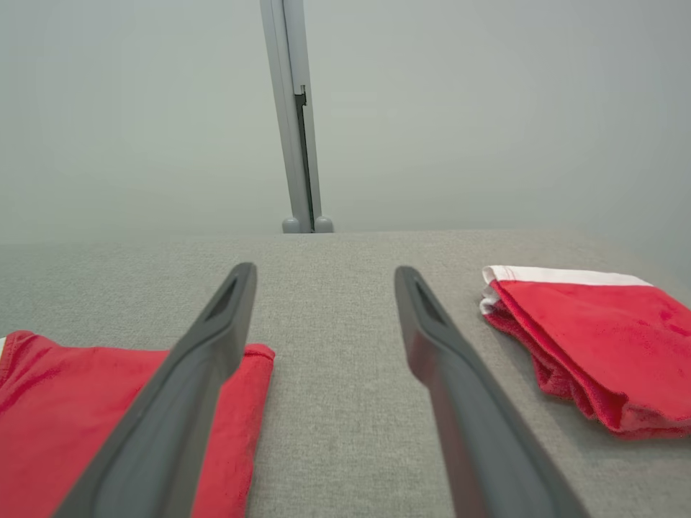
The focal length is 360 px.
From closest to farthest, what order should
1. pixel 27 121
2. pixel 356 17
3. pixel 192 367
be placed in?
1. pixel 192 367
2. pixel 356 17
3. pixel 27 121

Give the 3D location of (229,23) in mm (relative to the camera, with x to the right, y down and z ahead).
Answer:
(-192, -390, 564)

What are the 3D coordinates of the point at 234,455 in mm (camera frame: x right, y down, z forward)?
(-61, 107, 189)

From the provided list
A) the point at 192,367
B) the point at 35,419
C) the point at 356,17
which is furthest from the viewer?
the point at 356,17

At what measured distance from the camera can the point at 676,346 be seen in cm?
23.6

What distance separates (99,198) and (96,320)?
1.891ft

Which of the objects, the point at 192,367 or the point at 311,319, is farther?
the point at 311,319

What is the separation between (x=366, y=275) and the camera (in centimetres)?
36.4

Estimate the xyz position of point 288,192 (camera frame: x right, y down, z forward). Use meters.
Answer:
(-0.116, -0.137, 0.720)

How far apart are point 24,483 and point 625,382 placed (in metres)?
0.333

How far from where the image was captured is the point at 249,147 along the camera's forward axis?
675 mm

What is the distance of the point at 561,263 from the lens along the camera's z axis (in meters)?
0.377

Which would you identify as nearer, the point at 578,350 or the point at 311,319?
the point at 578,350

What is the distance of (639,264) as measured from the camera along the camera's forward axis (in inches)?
15.05

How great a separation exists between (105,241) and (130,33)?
38.3 cm

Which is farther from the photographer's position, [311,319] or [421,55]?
[421,55]

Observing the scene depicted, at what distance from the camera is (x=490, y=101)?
0.600 m

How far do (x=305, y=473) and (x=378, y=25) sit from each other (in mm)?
611

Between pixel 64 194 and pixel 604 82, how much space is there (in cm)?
108.9

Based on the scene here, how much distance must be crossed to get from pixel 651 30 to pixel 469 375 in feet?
2.392

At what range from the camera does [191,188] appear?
729mm

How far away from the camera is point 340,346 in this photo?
281 mm

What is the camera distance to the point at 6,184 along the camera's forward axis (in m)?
0.766
